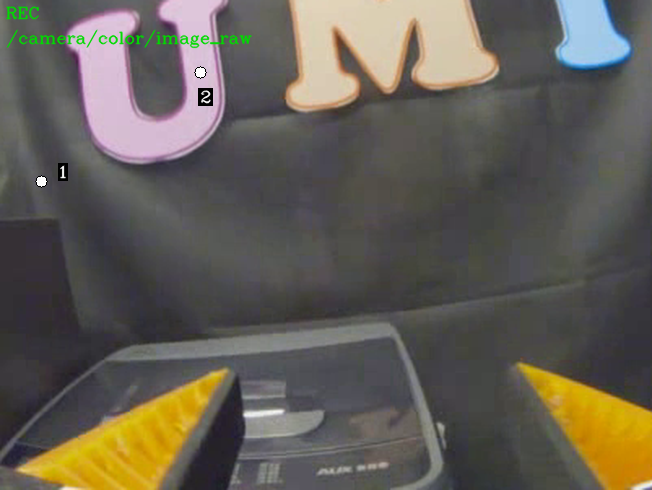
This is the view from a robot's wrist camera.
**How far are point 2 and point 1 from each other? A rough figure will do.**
approximately 370 millimetres

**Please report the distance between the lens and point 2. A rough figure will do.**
approximately 766 millimetres

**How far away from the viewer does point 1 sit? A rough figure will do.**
approximately 844 millimetres

